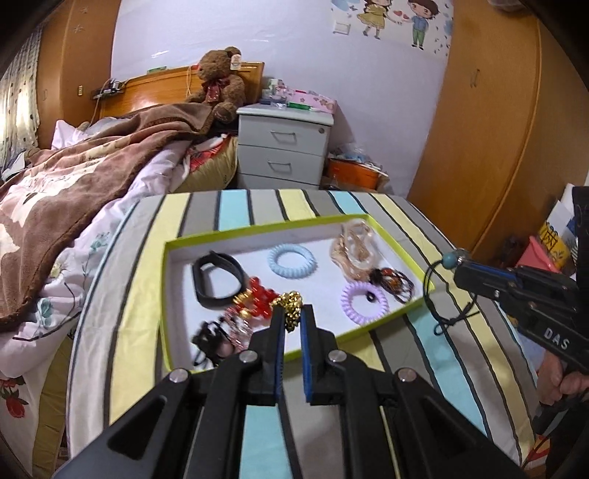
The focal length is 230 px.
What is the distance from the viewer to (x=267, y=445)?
0.12 m

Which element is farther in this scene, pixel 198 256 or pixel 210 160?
pixel 210 160

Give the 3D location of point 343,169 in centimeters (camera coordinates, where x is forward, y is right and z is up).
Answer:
(113.4, 27.7, 44.8)

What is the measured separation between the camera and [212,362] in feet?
0.52

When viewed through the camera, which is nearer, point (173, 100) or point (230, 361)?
point (230, 361)

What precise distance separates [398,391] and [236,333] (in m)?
0.15

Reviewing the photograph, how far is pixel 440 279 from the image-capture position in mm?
285

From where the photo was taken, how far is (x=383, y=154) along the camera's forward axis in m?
1.24

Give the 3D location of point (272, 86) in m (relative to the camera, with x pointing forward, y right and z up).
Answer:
(0.995, -0.102, 0.919)

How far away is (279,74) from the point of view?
101.8 cm

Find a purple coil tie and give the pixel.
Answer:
[364,300]

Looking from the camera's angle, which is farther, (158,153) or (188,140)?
(188,140)

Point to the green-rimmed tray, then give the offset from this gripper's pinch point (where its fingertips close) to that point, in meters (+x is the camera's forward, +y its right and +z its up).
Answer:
[252, 237], offset (0.136, -0.046, 0.054)

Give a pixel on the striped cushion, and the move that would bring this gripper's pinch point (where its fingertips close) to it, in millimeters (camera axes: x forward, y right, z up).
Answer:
[423,221], offset (284, 278, 101)

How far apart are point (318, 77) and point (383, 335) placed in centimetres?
134.7

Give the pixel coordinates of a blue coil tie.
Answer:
(292, 260)

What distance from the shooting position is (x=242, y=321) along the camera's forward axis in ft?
0.63

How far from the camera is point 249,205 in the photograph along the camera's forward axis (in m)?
0.36

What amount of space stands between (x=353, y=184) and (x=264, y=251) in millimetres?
1036

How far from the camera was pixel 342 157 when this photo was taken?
118.4 cm

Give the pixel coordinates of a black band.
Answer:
(217, 275)

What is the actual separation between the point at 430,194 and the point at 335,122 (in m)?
0.68
